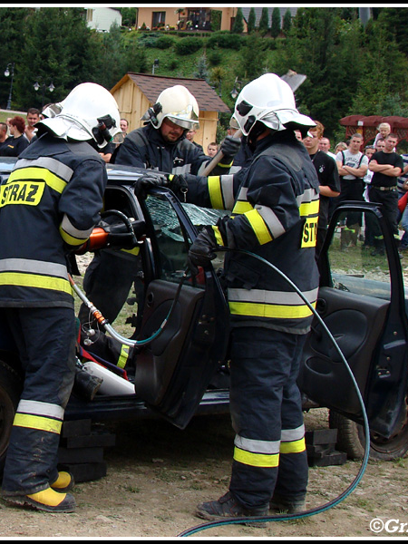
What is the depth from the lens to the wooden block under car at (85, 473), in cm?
391.4
